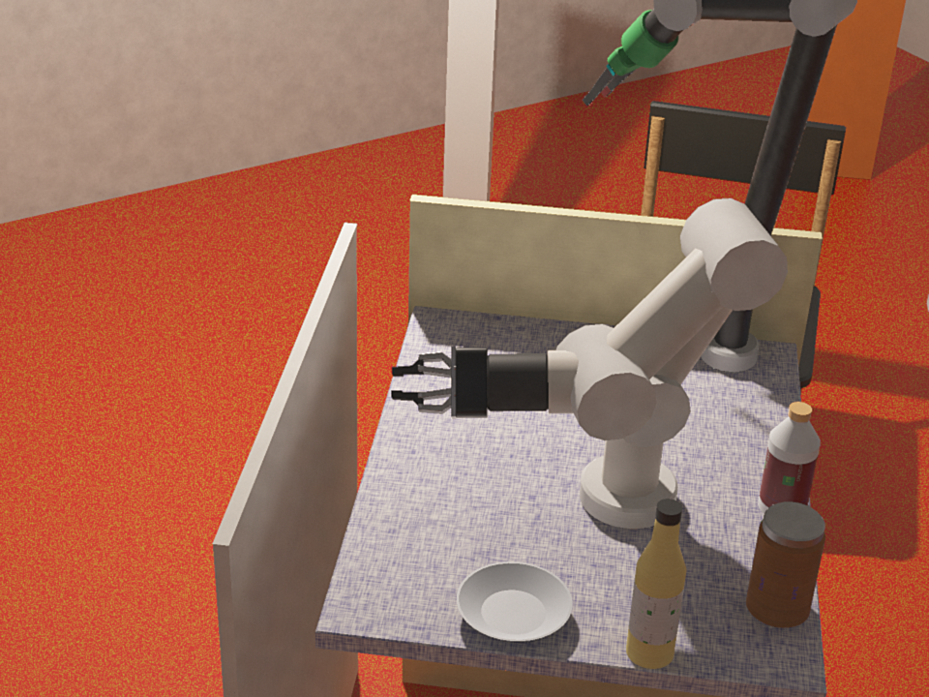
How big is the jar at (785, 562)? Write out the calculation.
True span ≈ 16.1 cm
Edges: (773, 626), (797, 504)
Apparent span = √((797 − 773)² + (626 − 504)²) = 124 px
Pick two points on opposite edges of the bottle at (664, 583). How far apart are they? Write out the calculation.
True span ≈ 5.8 cm
Edges: (634, 580), (683, 586)
Apparent span = √((683 − 634)² + (586 − 580)²) = 49 px
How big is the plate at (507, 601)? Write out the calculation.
True span ≈ 14.5 cm
Edges: (457, 601), (571, 601)
Apparent span = 571 − 457 = 114 px
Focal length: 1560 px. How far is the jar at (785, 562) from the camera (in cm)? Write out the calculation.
Distance from the camera = focal length × true span / apparent span = 1560 × 16.1 / 124 = 202.5 cm
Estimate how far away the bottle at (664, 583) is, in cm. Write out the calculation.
Distance from the camera = focal length × true span / apparent span = 1560 × 5.8 / 49 = 184.7 cm
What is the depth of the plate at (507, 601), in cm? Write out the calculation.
Distance from the camera = focal length × true span / apparent span = 1560 × 14.5 / 114 = 198.4 cm
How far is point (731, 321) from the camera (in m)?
2.443
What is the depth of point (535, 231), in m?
2.505
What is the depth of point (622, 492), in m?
2.141
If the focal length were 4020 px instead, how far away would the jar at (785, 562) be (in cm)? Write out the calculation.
Distance from the camera = focal length × true span / apparent span = 4020 × 16.1 / 124 = 522.0 cm
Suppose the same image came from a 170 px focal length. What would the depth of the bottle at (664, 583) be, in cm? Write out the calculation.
Distance from the camera = focal length × true span / apparent span = 170 × 5.8 / 49 = 20.1 cm
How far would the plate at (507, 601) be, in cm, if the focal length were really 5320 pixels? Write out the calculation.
Distance from the camera = focal length × true span / apparent span = 5320 × 14.5 / 114 = 676.7 cm
